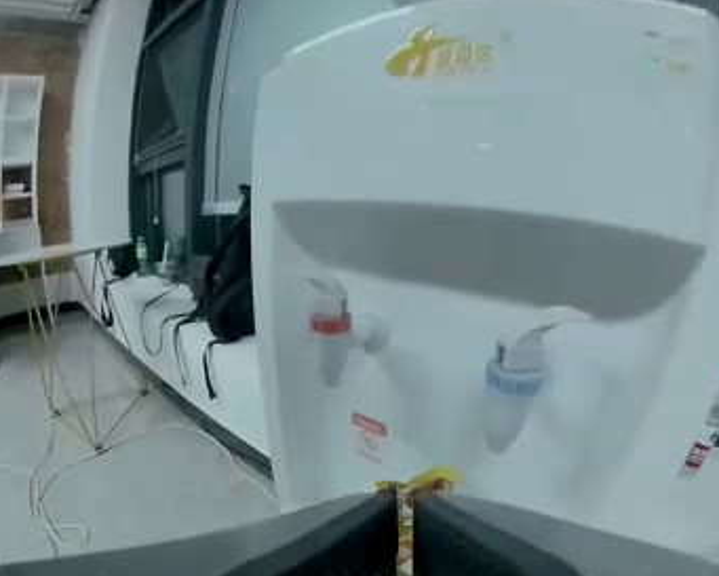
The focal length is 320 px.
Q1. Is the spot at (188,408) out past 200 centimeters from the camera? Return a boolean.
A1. False

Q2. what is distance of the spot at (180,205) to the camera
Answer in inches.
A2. 66 inches

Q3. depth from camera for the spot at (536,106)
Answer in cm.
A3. 12 centimeters

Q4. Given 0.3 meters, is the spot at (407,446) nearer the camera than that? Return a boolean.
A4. True

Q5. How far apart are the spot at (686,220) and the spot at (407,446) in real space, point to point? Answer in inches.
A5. 9 inches

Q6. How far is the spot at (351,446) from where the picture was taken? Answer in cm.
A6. 25 centimeters

